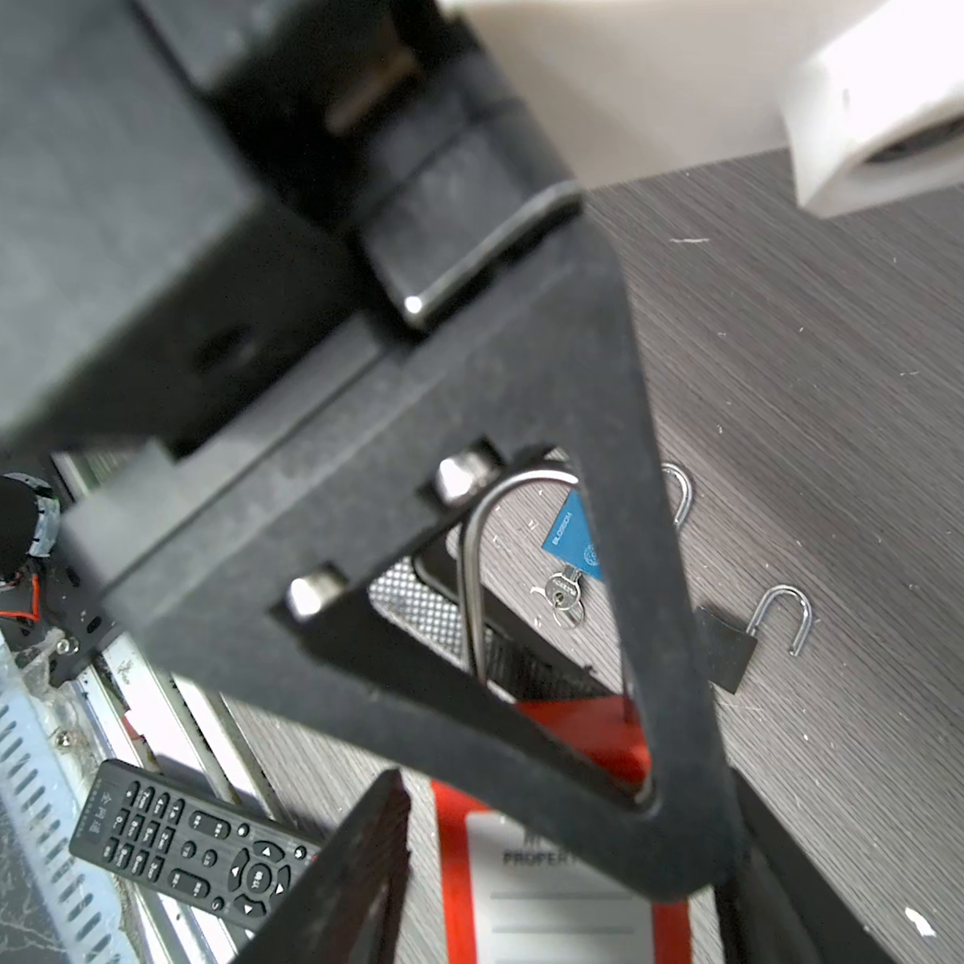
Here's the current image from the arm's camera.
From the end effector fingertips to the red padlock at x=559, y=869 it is 2 cm.
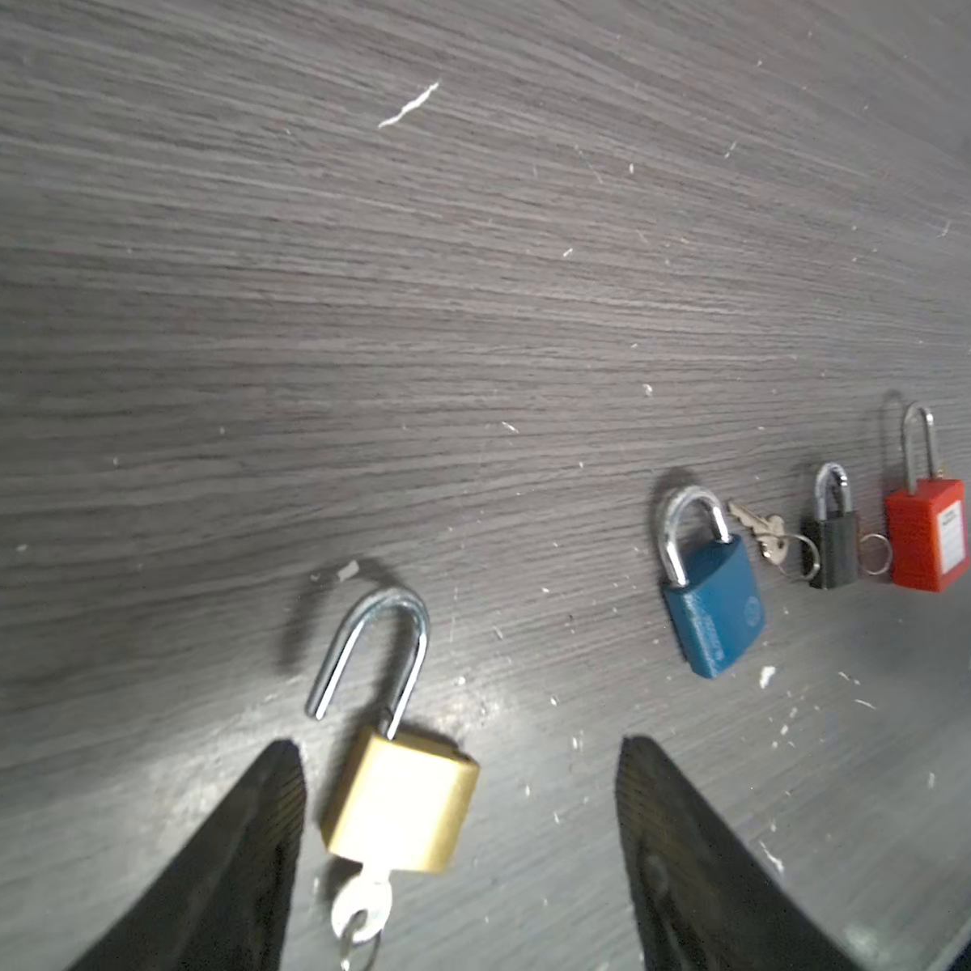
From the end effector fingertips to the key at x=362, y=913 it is 8 cm.
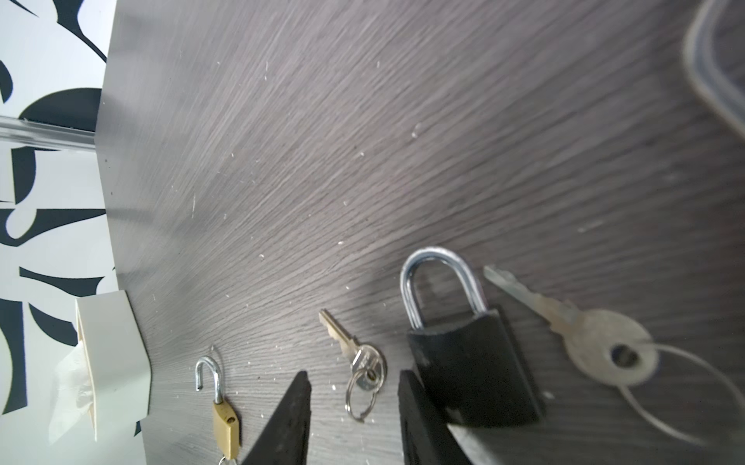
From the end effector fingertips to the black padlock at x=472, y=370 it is 4 cm.
